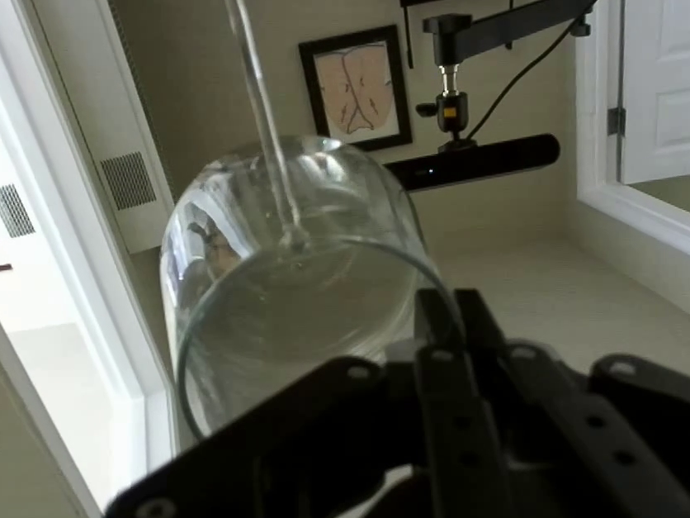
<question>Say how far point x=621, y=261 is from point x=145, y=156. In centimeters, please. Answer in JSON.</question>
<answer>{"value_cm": 140.0}</answer>
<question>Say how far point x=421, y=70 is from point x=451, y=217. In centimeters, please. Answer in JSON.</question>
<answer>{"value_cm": 48.5}</answer>
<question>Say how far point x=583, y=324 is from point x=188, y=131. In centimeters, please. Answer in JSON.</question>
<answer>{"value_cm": 130.5}</answer>
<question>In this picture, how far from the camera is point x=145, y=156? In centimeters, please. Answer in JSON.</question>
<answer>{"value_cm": 145.0}</answer>
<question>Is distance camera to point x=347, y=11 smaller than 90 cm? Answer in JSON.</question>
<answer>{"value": false}</answer>
